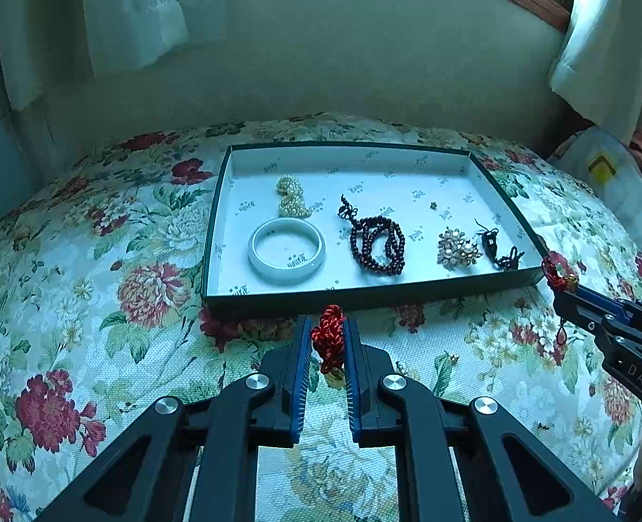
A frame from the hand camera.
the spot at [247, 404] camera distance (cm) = 7
